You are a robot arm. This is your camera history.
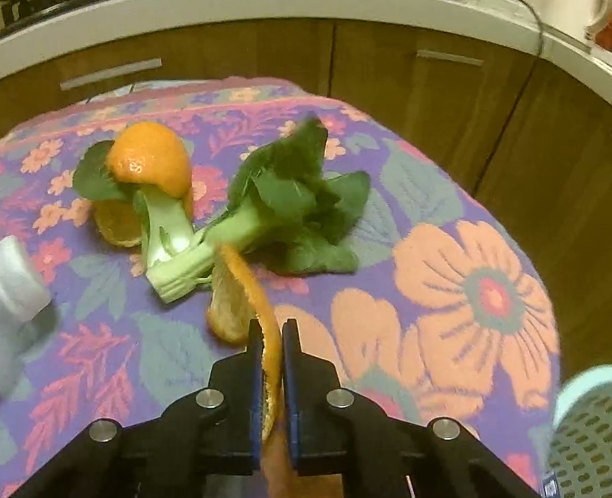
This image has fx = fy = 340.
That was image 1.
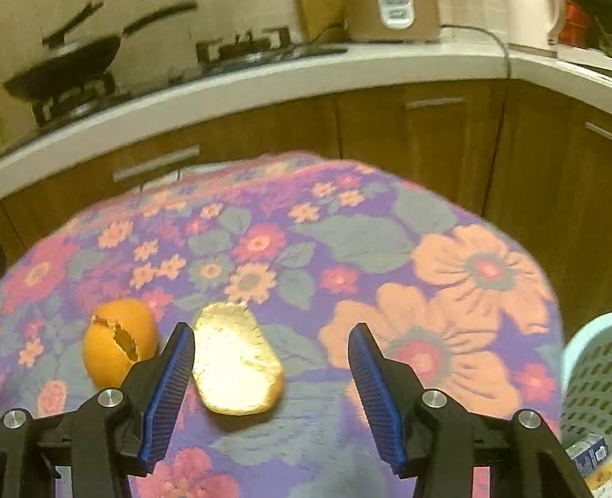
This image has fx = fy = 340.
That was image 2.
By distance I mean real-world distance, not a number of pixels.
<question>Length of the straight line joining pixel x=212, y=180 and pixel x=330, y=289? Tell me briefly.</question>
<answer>~250 millimeters</answer>
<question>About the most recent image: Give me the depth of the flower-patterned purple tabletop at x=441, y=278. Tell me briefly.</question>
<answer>Estimated at 227 millimeters.</answer>
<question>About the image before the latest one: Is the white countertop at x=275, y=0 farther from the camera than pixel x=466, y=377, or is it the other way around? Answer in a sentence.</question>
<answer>The more distant is the white countertop at x=275, y=0.</answer>
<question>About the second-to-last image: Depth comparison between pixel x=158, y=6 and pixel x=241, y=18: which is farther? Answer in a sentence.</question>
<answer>My answer is pixel x=241, y=18.</answer>
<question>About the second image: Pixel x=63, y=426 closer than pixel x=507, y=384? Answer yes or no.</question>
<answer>yes</answer>
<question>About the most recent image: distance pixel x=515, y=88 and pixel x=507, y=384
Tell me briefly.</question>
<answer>Roughly 691 millimeters.</answer>
